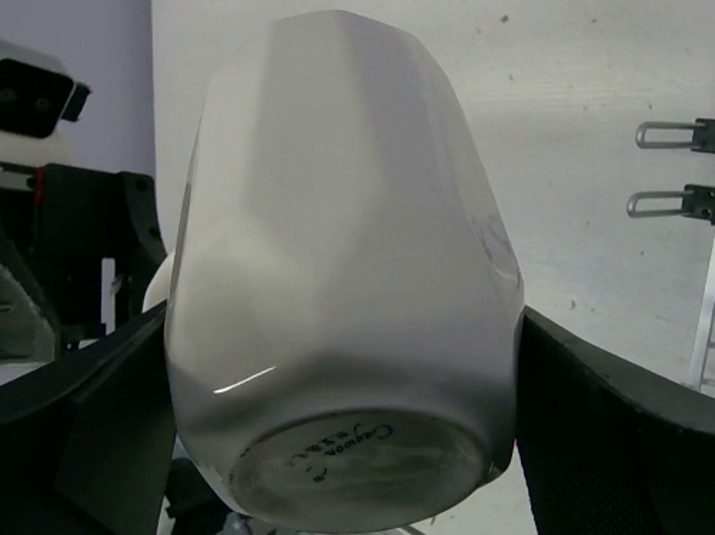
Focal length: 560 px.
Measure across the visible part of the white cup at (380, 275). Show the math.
Physical size ≈ 6.6 cm
Edges: (176, 262), (522, 284)
Size in pixels = √((522 − 176)² + (284 − 262)²) = 347 px
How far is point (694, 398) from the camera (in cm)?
7.2
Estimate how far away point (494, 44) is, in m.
0.459
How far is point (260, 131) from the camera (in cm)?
11.4
